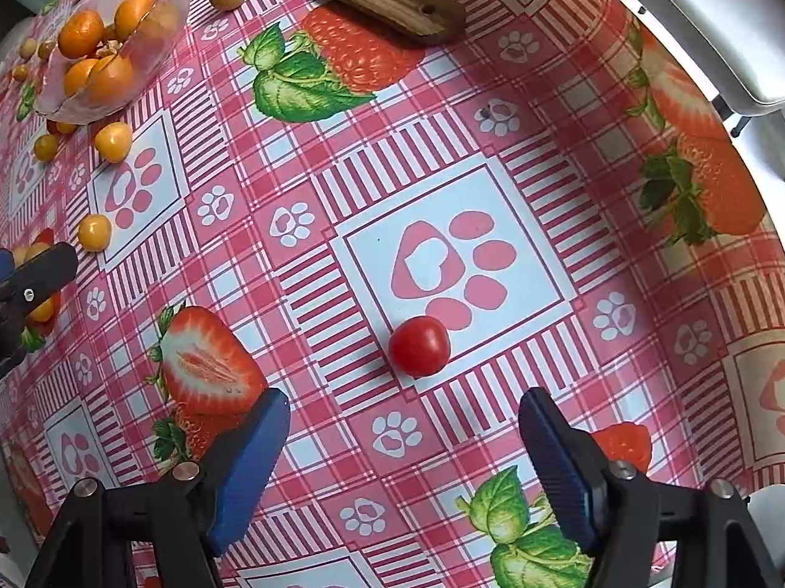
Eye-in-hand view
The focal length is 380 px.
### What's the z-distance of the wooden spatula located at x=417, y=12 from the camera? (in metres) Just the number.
0.145

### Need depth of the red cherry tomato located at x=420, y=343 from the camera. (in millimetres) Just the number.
128

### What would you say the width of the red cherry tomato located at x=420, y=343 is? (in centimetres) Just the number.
2.1

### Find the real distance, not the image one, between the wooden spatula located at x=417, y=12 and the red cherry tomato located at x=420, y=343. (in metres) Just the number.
0.153

